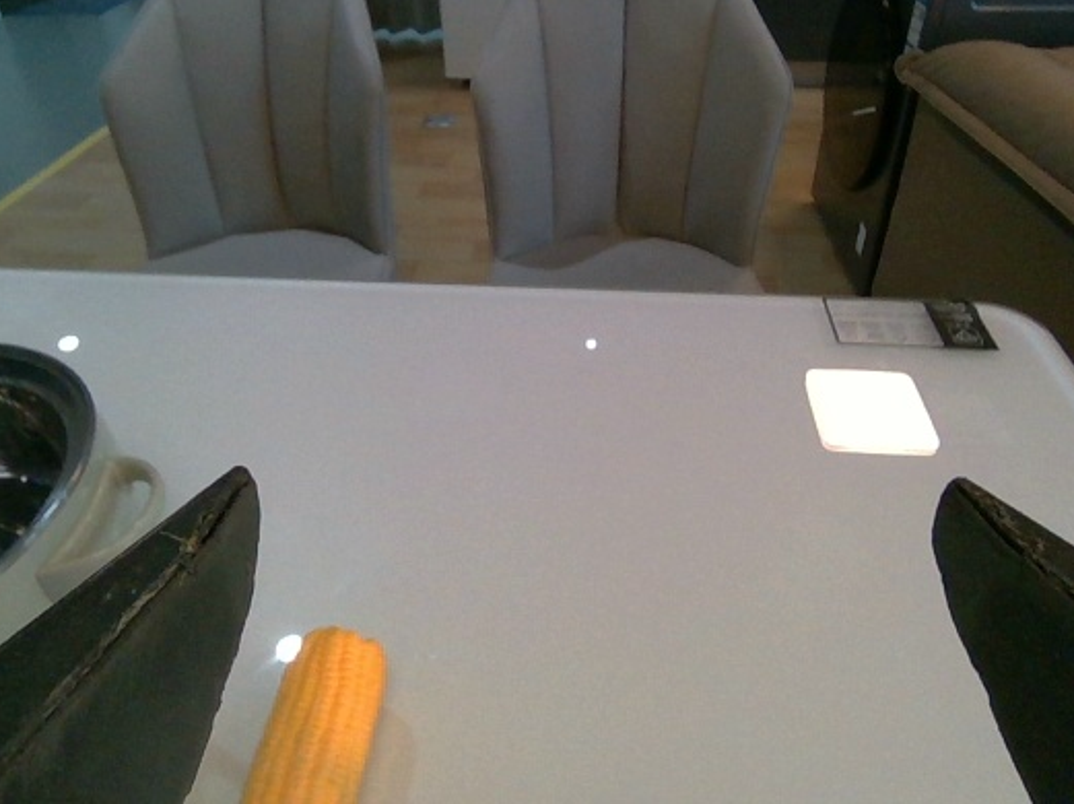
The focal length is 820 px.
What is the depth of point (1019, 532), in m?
0.087
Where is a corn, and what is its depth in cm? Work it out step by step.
Position in the image: (310, 761)
Opposite edges: (273, 709), (369, 741)
Apparent size = sqrt((369 - 273)^2 + (741 - 709)^2) = 101 px
Actual size ≈ 4.7 cm
Distance = focal length * actual size / apparent size = 820 * 4.7 / 101 = 38.2 cm
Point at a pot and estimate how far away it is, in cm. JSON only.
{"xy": [3, 495], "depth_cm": 48.5}
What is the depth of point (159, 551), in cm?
8.2
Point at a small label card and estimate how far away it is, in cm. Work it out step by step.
Position in the image: (860, 320)
Opposite edges: (830, 318), (983, 325)
Apparent size = sqrt((983 - 830)^2 + (325 - 318)^2) = 153 px
Actual size ≈ 13.8 cm
Distance = focal length * actual size / apparent size = 820 * 13.8 / 153 = 74.0 cm
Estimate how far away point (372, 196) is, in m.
1.309
